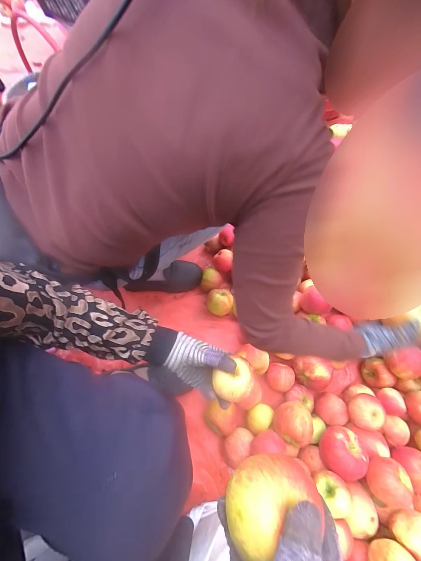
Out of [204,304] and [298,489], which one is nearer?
[298,489]

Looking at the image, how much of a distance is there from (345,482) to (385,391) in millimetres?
221

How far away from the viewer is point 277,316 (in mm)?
350

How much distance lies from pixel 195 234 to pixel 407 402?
60.1cm

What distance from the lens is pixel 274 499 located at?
17.4 cm

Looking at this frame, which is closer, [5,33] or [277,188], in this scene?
[277,188]

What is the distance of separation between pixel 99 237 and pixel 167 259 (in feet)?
0.680

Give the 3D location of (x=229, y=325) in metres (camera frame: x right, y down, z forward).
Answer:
(0.052, 0.126, 0.676)

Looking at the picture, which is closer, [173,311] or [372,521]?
[372,521]

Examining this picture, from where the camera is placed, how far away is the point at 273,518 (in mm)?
168

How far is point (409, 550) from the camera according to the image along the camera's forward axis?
40.2 cm

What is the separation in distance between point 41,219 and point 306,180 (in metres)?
0.388

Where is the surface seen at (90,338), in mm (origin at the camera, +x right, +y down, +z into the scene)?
(-177, 85, 360)

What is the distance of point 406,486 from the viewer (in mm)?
442

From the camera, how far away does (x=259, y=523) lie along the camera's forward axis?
6.63 inches

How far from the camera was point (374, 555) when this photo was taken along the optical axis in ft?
1.339

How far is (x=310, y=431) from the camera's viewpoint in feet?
1.590

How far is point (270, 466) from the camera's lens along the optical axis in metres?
0.194

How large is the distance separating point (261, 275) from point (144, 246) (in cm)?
18.4

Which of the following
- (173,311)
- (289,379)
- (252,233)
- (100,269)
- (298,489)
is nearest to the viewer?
(298,489)

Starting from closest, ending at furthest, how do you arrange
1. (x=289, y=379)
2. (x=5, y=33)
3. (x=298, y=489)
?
1. (x=298, y=489)
2. (x=289, y=379)
3. (x=5, y=33)

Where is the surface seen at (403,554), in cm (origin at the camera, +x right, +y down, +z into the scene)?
(31.5, 44.8, 39.6)

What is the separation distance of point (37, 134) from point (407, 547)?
855mm
